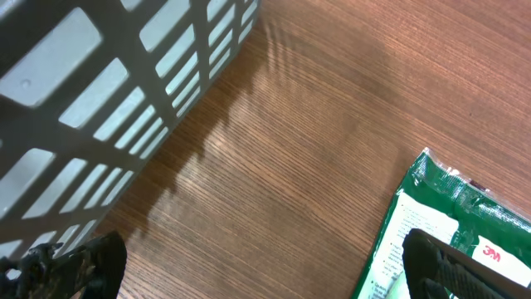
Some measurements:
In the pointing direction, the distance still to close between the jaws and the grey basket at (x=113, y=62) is 0.023 m.
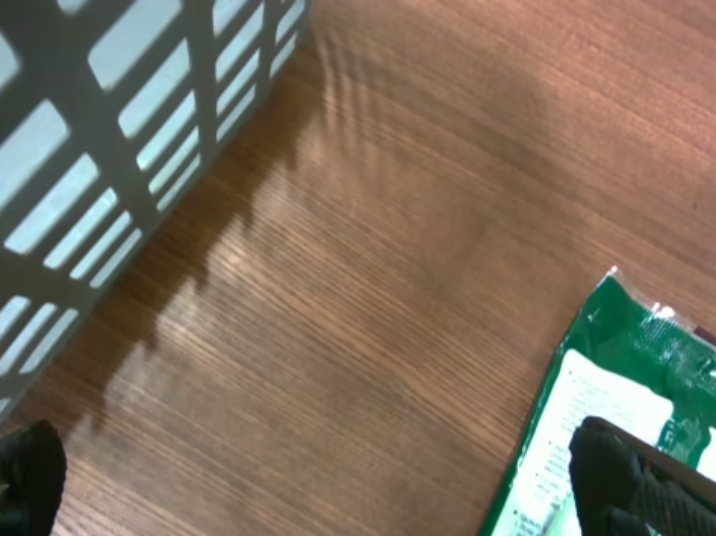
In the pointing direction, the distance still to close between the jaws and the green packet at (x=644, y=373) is 0.116 m.
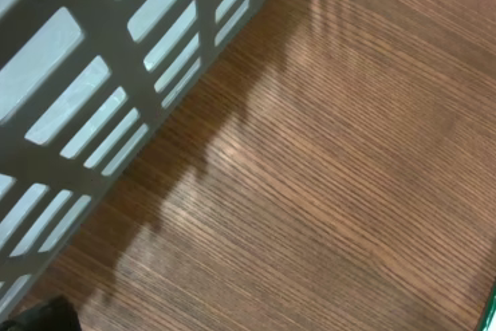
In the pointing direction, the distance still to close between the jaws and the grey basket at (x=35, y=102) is 0.019 m.
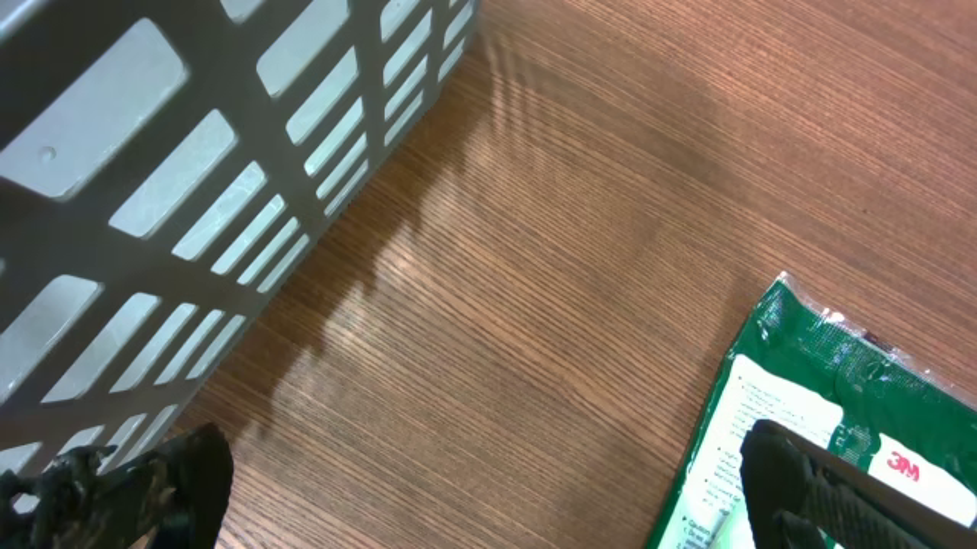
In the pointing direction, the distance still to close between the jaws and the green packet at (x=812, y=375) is 0.117 m.
